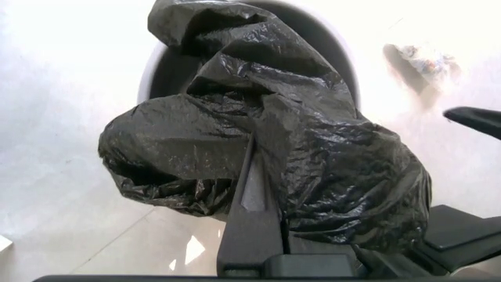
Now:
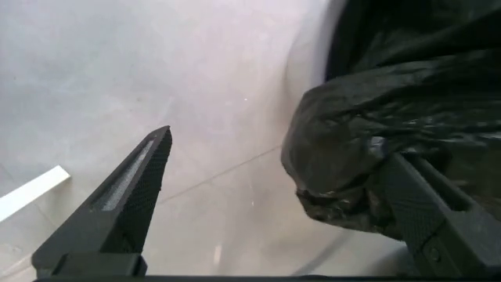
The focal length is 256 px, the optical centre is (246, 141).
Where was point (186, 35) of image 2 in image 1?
[99, 103]
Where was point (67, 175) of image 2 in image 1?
[9, 241]
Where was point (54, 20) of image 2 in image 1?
out of view
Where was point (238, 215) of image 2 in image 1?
[176, 242]
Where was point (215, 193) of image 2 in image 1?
[152, 227]
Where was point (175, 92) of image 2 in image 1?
[98, 149]
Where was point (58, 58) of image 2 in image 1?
out of view
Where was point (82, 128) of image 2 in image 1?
[18, 197]
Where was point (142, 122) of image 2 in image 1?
[74, 180]
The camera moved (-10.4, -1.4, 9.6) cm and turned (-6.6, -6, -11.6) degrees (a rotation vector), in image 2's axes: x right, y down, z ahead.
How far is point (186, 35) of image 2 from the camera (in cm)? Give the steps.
Same point in image 1: (99, 103)
Lens distortion: small
With the camera's turn undone = (99, 103) rotated by (6.6, 6, 11.6) degrees = (142, 49)
Parallax in x = 142 - 186 = -44 px
Pixels from centre = 142 - 246 = -104 px
Depth = (focal length · move right - pixels from centre · move ahead) / parallax = (256 · (-10.4) - (-104) · 9.6) / (-44) = (-2662.4 - (-998.4)) / (-44) = -1664 / (-44) = 37.8 cm
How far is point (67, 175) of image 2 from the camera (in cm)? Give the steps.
Same point in image 1: (9, 241)
Lens distortion: small
With the camera's turn undone = (9, 241) rotated by (6.6, 6, 11.6) degrees = (49, 161)
Parallax in x = 49 - 67 = -18 px
Pixels from centre = 49 - 246 = -197 px
Depth = (focal length · move right - pixels from centre · move ahead) / parallax = (256 · (-10.4) - (-197) · 9.6) / (-18) = (-2662.4 - (-1891.2)) / (-18) = -771.2 / (-18) = 42.8 cm
